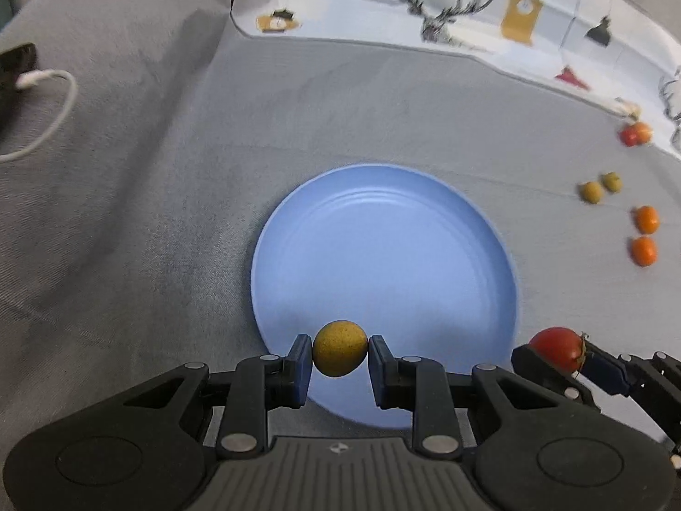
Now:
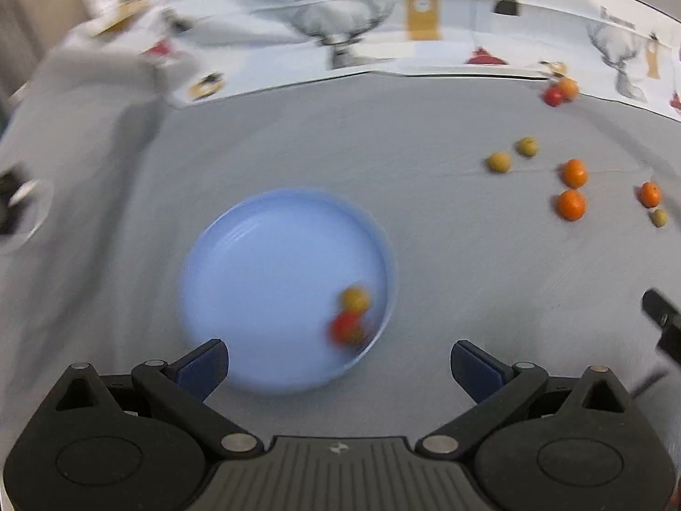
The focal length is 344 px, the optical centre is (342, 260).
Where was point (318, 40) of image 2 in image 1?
[409, 7]
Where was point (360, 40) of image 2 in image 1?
[454, 21]
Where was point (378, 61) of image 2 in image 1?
[472, 49]
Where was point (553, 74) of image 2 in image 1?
[630, 115]
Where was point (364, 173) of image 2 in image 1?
[468, 166]
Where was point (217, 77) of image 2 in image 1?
[293, 14]
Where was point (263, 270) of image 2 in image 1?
[358, 259]
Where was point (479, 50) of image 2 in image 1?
[567, 68]
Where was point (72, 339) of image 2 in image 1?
[70, 317]
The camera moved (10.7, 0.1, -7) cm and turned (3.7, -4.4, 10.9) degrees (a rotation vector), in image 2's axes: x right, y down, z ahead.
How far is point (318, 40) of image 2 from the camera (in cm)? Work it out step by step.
Match in image 1: (409, 7)
Lens distortion: too large to triangulate
Depth by eye ~ 51.3 cm
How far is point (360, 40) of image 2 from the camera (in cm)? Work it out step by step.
Match in image 1: (454, 21)
Lens distortion: too large to triangulate
Depth by eye ~ 51.4 cm
